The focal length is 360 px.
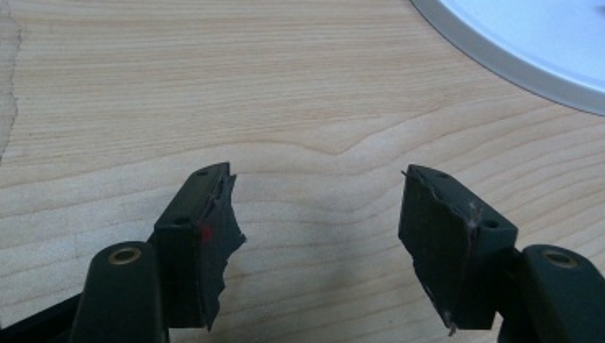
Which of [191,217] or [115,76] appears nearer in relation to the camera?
[191,217]

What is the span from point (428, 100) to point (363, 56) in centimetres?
3.9

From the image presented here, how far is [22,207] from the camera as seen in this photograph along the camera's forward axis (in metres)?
0.114

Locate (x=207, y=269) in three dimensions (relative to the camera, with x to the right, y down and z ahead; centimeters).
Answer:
(-2.0, 2.1, 7.4)

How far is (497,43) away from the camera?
0.182 metres

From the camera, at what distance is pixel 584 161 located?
0.169 metres

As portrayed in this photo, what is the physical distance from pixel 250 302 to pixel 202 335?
17 millimetres

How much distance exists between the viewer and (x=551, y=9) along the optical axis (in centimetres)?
20.9

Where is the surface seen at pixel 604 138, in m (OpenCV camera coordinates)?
(0.146, -0.016, 0.179)

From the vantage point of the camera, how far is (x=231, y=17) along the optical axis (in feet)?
0.584

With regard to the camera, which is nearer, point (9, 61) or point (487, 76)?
point (9, 61)

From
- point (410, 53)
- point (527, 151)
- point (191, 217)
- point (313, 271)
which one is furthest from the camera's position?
point (410, 53)

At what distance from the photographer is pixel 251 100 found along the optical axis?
6.04 inches

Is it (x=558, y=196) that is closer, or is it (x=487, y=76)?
(x=558, y=196)

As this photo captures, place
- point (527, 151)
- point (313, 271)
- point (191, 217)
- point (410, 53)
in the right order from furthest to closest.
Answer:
1. point (410, 53)
2. point (527, 151)
3. point (313, 271)
4. point (191, 217)

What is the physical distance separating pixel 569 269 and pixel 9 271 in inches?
5.66

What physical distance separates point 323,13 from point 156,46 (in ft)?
0.288

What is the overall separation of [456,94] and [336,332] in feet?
0.416

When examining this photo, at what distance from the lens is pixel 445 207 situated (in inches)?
3.22

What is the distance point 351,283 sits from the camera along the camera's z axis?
121 millimetres

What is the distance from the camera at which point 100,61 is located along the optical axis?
150mm

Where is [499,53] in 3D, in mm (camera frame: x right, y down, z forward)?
(98, -59, 183)

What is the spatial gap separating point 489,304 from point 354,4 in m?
0.173
